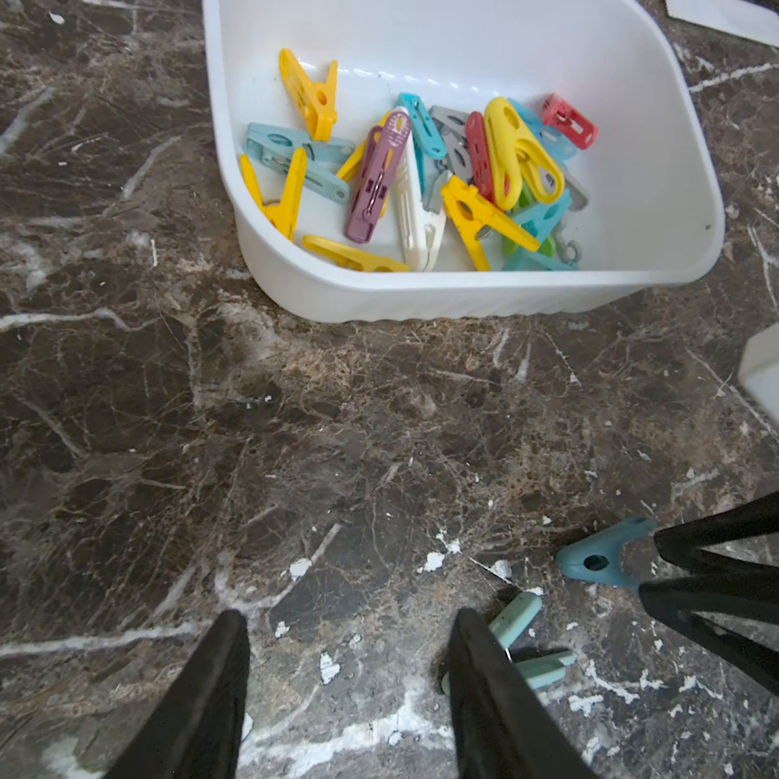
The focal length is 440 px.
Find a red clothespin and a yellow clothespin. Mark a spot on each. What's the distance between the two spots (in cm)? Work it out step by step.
Red clothespin: at (557, 115), depth ≈ 26.1 cm
Yellow clothespin: at (471, 212), depth ≈ 22.5 cm
Gap across the image ≈ 9.3 cm
Depth gap = 26.1 − 22.5 = 3.6 cm
Total distance = √(gap across the image² + depth gap²) = √(9.3² + 3.6²) = 10.0 cm
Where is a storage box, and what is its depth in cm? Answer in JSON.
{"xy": [463, 52], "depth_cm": 24.9}
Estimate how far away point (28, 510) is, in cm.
16.3
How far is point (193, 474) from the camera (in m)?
0.182
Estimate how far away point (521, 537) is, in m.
0.219
